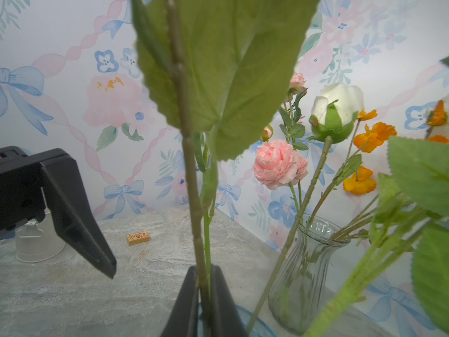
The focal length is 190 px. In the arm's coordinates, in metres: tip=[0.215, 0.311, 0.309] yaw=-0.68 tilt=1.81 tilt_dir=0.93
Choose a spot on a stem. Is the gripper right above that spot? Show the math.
Stem: pixel (193, 204)
Going straight down, the gripper lands: below the picture
Error right in the picture: about -0.014 m
Error up in the picture: about 0.008 m
Picture right, in the arm's axes = (cos(yaw), sin(yaw)) = (cos(-0.68), sin(-0.68)) = (0.778, -0.629)
Picture up, in the arm's axes = (-sin(yaw), cos(yaw)) = (0.629, 0.778)
Move = error right * picture right + error up * picture up = -0.014 * (0.778, -0.629) + 0.008 * (0.629, 0.778) = (-0.006, 0.015) m
Goal = tip + move = (0.215, 0.311) + (-0.006, 0.015) = (0.209, 0.326) m
Distance to move = sqrt((-0.006)^2 + 0.015^2) = 0.016 m
Lined up (within 0.02 m)? 0.016 < 0.02, so yes
